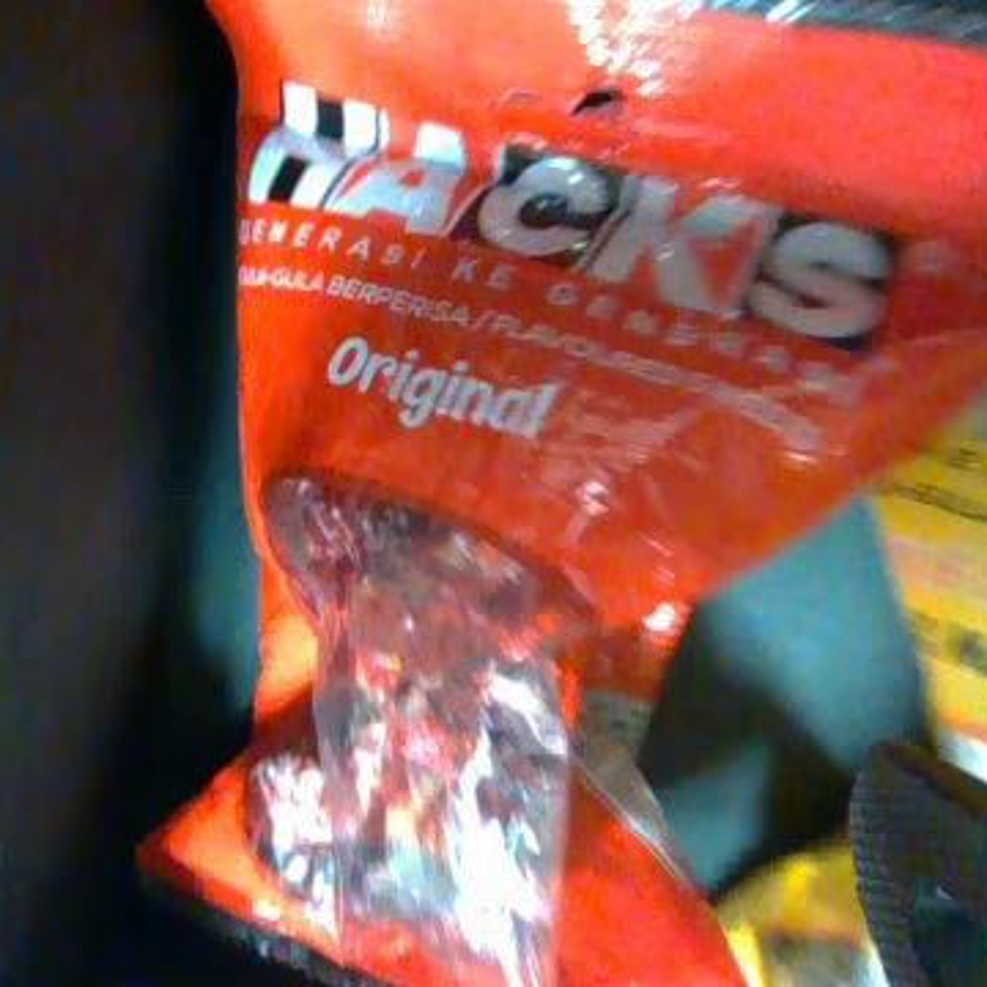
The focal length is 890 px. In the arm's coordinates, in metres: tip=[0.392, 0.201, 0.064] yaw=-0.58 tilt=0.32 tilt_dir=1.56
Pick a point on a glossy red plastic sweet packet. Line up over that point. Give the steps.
Glossy red plastic sweet packet: pixel (664, 237)
Spot straight below the gripper: (469, 627)
Error right in the image ≈ 0.029 m
Error up in the image ≈ 0.067 m
Image right, in the arm's axes = (cos(yaw), sin(yaw)) = (cos(-0.58), sin(-0.58)) = (0.836, -0.548)
Image up, in the arm's axes = (-sin(yaw), cos(yaw)) = (0.548, 0.836)
Move = error right * image right + error up * image up = 0.029 * (0.836, -0.548) + 0.067 * (0.548, 0.836) = (0.061, 0.040) m
Goal = tip + move = (0.392, 0.201) + (0.061, 0.040) = (0.453, 0.241) m
Distance to move = sqrt(0.061^2 + 0.040^2) = 0.073 m
Already lined up (within 0.02 m)? 0.073 >= 0.02, so no
